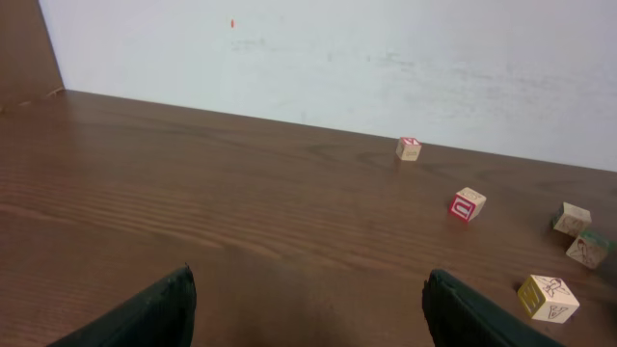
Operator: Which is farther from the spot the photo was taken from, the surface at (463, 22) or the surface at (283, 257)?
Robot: The surface at (463, 22).
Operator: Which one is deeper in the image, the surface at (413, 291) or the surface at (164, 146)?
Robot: The surface at (164, 146).
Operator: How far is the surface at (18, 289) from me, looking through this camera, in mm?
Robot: 262 millimeters.
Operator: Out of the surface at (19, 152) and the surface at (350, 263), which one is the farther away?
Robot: The surface at (19, 152).
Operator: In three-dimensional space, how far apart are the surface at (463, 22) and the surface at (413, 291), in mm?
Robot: 436 millimeters.
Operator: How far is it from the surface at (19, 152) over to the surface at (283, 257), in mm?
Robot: 410 millimeters.
